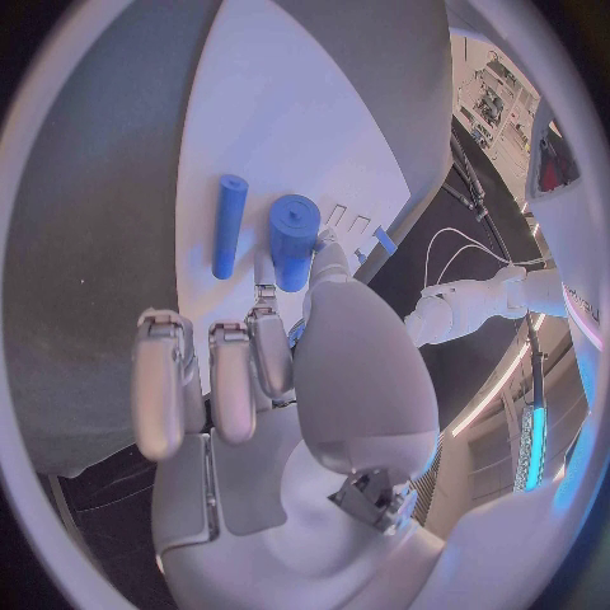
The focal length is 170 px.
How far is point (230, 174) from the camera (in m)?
0.072
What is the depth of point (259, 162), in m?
0.077
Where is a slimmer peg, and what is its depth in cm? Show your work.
Pixel: (229, 225)
Edges: (220, 279), (235, 176)
Size in pixels = √((235 - 220)² + (279 - 176)²) = 104 px
Real size ≈ 4.9 cm
Distance = focal length × real size / size in pixels = 170 × 4.9 / 104 = 8.0 cm
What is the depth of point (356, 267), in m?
0.363
